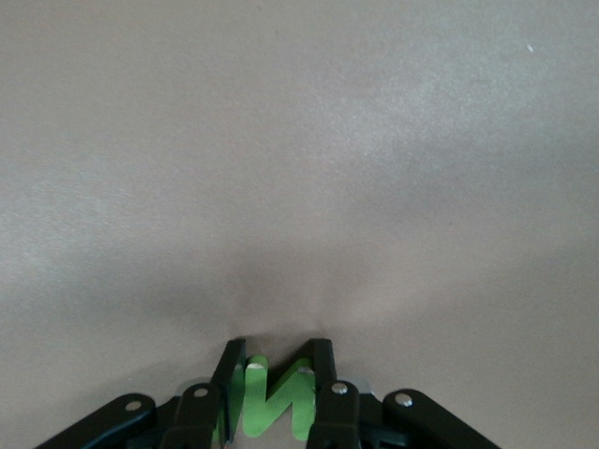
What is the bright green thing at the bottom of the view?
A zigzag letter shape, like an N
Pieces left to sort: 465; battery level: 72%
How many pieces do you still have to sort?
I have 465 pieces left to sort.
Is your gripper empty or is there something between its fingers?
There is a green piece between the gripper's fingers.
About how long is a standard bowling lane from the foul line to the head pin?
It is about 18.3 metres, or 60 feet, long.
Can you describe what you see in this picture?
A black two-fingered gripper is at the bottom of the view with a green letter-shaped piece between its fingers, over a plain greyish surface.
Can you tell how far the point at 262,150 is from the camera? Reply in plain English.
It's roughly 15.4 cm from the lens.
